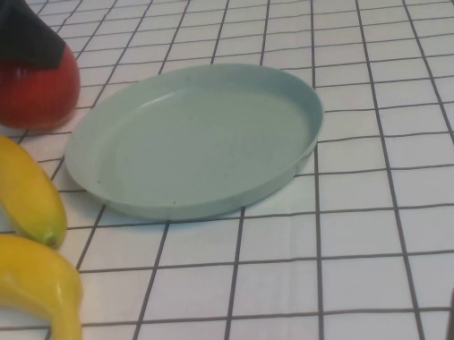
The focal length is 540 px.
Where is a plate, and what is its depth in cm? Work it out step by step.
Position in the image: (193, 142)
Endpoints: (71, 174), (323, 111)
Size in pixels = sqrt((323 - 71)**2 + (174 - 111)**2) = 260 px
Actual size ~ 17.6 cm
Distance from the camera = focal length * actual size / size in pixels = 540 * 17.6 / 260 = 36.6 cm
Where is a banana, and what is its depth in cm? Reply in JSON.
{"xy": [40, 284], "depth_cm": 27.6}
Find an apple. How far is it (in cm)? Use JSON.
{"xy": [38, 97], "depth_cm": 38.9}
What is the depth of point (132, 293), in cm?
29.8
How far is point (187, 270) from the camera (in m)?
0.306
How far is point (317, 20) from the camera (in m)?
0.537
